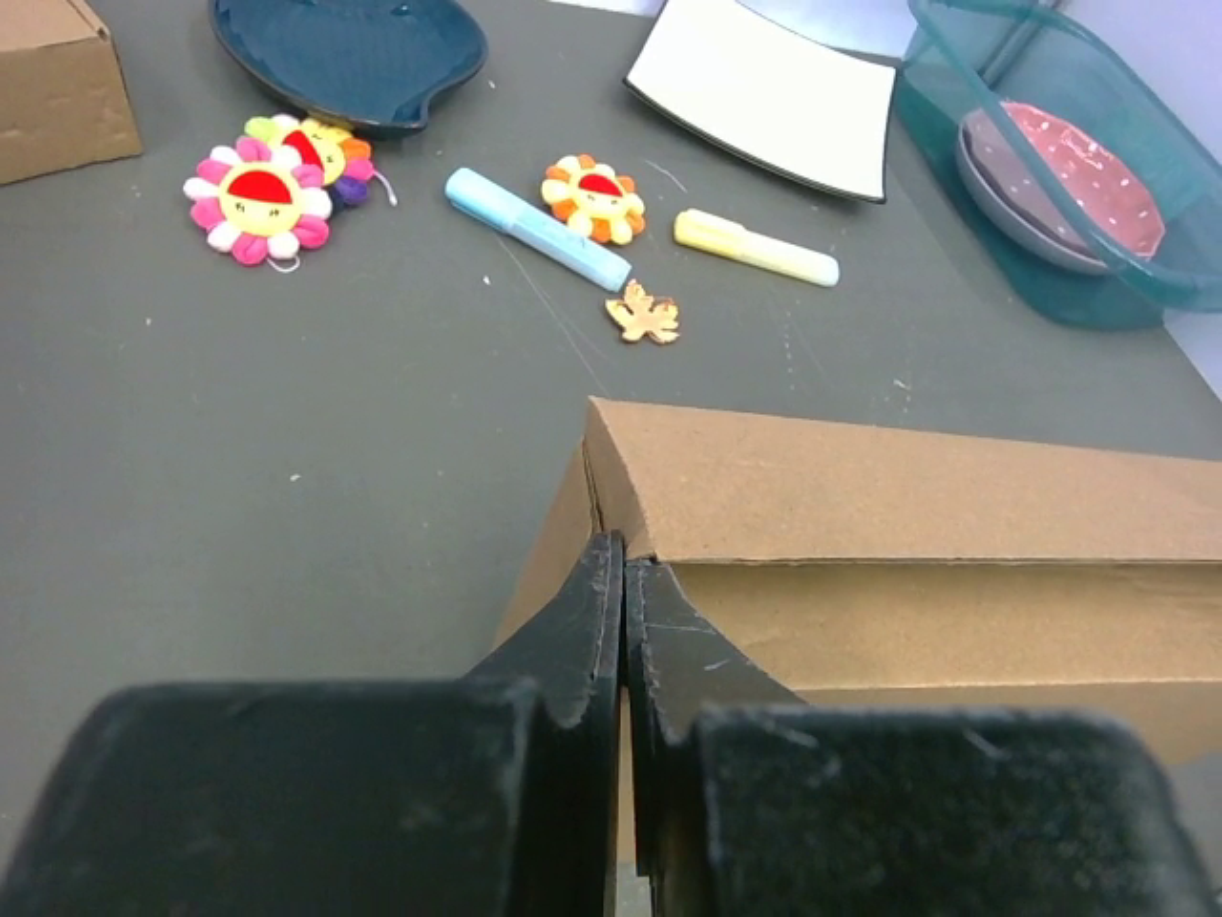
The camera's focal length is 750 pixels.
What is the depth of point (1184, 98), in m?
0.67
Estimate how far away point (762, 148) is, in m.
0.55
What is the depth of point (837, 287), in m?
0.52
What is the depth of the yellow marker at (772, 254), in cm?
52.5
